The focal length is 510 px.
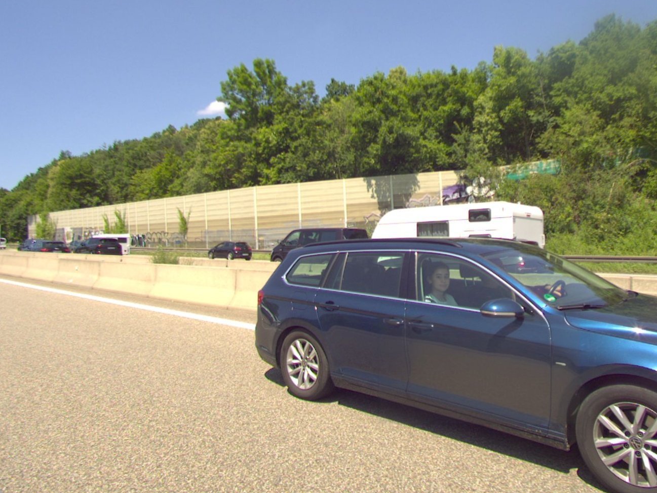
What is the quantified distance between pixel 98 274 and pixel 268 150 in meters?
32.2

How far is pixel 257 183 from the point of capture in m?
50.7

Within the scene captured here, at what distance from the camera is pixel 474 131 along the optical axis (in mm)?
40413

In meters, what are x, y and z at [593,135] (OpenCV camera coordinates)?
(18.00, -7.34, 32.62)

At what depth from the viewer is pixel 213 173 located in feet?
174

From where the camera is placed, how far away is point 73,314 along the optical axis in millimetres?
10482

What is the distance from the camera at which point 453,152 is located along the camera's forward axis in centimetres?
4269

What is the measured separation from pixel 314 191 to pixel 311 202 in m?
0.95

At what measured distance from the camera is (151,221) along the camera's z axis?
2294 inches

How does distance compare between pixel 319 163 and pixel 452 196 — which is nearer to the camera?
pixel 452 196

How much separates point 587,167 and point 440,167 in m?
12.5

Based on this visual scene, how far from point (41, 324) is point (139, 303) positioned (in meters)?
2.94

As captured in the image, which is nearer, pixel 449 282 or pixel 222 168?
pixel 449 282

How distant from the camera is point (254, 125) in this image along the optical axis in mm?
49942

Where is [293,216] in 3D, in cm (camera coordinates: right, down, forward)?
(-292, -250, 4366)

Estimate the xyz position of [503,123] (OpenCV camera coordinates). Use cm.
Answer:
(1492, -1013, 4147)

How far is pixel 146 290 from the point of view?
13.2 meters

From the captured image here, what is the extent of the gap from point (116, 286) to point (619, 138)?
98.9ft

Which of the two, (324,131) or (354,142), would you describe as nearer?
(354,142)

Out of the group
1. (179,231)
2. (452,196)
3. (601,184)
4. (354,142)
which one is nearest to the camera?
(601,184)

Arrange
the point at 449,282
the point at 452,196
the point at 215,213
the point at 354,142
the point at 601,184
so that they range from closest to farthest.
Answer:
the point at 449,282 → the point at 601,184 → the point at 452,196 → the point at 354,142 → the point at 215,213

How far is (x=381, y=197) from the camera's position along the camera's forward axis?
41526mm

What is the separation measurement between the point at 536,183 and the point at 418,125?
49.7ft
